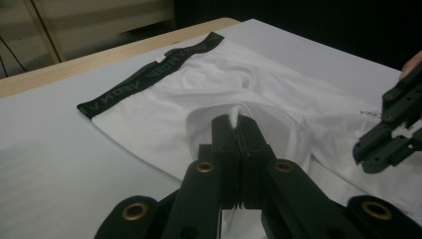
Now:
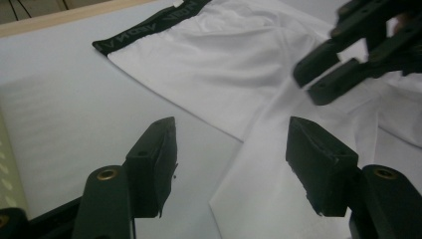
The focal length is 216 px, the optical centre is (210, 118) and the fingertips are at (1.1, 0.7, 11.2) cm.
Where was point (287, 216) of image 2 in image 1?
out of view
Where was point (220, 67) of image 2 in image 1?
[200, 127]
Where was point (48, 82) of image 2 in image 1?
[31, 152]
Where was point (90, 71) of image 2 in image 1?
[74, 137]
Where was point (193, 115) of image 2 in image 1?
[176, 180]
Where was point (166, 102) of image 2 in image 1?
[150, 167]
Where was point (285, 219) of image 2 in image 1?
out of view
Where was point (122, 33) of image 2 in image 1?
[107, 93]
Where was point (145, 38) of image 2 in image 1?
[129, 98]
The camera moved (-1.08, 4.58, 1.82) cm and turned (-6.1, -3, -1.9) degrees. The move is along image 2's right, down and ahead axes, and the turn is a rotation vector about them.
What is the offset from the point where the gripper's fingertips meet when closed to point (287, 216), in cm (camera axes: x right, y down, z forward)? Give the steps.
Same point in image 1: out of view, so can't triangulate
Estimated depth ≈ 15.9 cm
Right of the camera = (x - centre x) * depth / focal length = (287 - 210) * 15.9 / 216 = 5.7 cm
Down from the camera = (y - centre y) * depth / focal length = (216 - 118) * 15.9 / 216 = 7.2 cm
Offset = (right, down, depth) - fingertips = (5.7, 7.2, 15.9) - (1.1, 0.7, 11.2) = (4.6, 6.5, 4.7) cm
Between the fingers? no
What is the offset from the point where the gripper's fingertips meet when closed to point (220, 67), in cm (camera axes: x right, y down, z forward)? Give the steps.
Same point in image 1: (200, 127)
Lens distortion: small
With the camera's turn undone = (200, 127) rotated by (6.1, 3, 1.9) degrees = (211, 104)
Disparity in y = 104 - 67 = 37 px
Pixels from centre = 104 - 118 = -14 px
Depth = (focal length * move down - pixels from centre * move ahead) / disparity = (216 * 4.58 - (-14) * 1.82) / 37 = (989.28 - (-25.48)) / 37 = 1014.76 / 37 = 27.4 cm
Right of the camera = (x - centre x) * depth / focal length = (220 - 210) * 27.4 / 216 = 1.3 cm
Down from the camera = (y - centre y) * depth / focal length = (67 - 118) * 27.4 / 216 = -6.5 cm
Offset = (right, down, depth) - fingertips = (1.3, -6.5, 27.4) - (1.1, 0.7, 11.2) = (0.2, -7.2, 16.2) cm
Between the fingers? no
